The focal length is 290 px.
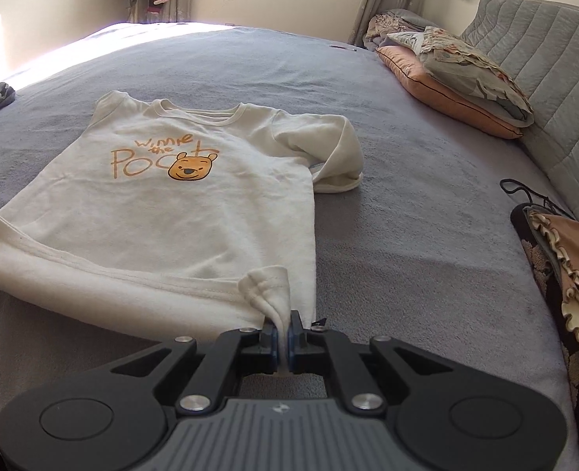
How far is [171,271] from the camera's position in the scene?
19.0 centimetres

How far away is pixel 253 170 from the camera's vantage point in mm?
265

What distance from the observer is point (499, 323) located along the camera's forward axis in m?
0.242

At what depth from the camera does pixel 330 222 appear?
0.301m

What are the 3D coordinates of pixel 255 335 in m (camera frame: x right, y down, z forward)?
(-0.012, 0.037, 0.103)

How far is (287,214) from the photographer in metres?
0.223

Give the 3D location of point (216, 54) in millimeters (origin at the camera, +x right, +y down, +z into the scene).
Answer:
(-218, -559, 754)

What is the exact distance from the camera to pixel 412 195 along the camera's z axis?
0.371m

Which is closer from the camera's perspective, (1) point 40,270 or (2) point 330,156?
(1) point 40,270

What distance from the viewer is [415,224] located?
0.327m

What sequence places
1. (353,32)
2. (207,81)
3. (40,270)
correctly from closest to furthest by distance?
(40,270) → (207,81) → (353,32)

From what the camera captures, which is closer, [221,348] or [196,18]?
[221,348]

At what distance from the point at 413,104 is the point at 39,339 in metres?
0.876

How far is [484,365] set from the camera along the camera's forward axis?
8.17 inches

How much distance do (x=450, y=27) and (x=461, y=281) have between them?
2147 mm

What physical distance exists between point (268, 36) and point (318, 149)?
1.141m

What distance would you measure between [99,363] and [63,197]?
163mm

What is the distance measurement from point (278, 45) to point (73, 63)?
31.13 inches

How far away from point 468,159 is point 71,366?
26.54 inches

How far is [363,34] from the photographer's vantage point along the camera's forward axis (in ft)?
6.259

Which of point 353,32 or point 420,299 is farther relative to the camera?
point 353,32

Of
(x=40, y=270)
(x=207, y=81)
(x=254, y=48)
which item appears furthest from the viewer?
(x=254, y=48)

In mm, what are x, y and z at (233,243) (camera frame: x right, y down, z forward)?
(-39, 6, 202)
